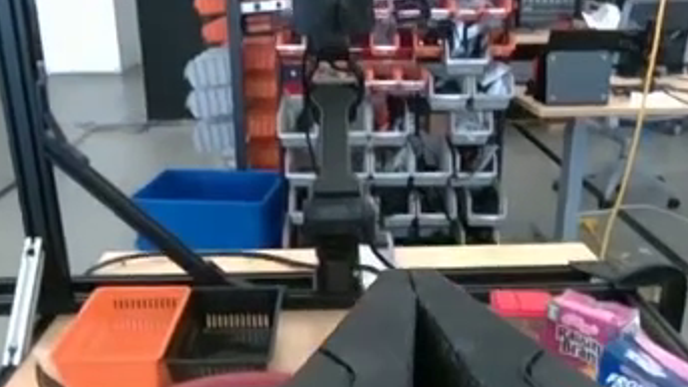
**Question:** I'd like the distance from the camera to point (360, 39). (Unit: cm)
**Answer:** Approximately 60.9 centimetres.

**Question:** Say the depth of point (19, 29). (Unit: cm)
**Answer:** Approximately 73.2 centimetres.

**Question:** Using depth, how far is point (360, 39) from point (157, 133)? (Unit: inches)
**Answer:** Approximately 175.7 inches.

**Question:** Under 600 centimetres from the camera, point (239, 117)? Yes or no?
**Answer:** Yes.

